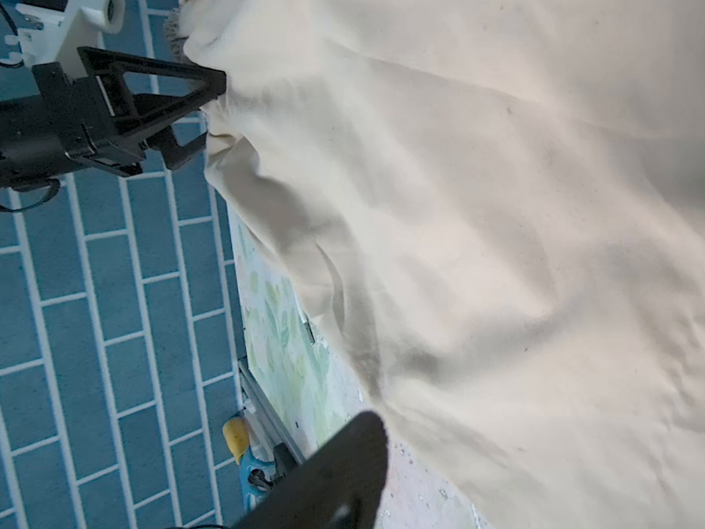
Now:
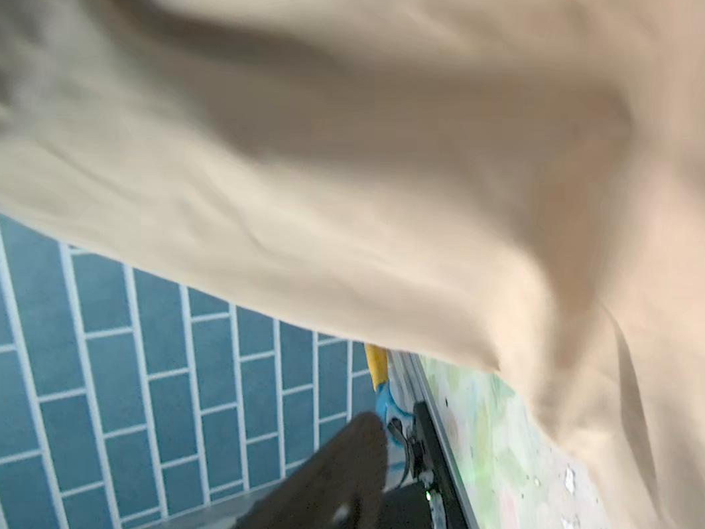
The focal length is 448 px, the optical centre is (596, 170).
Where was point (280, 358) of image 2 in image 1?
[125, 474]
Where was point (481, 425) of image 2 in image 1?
[318, 414]
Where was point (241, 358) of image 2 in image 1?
[76, 486]
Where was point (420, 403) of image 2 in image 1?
[279, 445]
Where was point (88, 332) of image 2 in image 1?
out of view
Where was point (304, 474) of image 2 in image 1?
on the gripper
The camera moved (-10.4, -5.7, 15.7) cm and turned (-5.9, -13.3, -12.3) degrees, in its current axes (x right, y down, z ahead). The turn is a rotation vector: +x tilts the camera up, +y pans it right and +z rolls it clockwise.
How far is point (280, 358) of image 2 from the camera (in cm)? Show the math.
In image 1: (125, 474)
Lens distortion: small, but non-square pixels can throw off triangulation
Depth by eye: about 61.3 cm
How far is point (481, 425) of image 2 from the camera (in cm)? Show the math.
In image 1: (318, 414)
Lens distortion: small, but non-square pixels can throw off triangulation
Depth by eye: about 32.3 cm
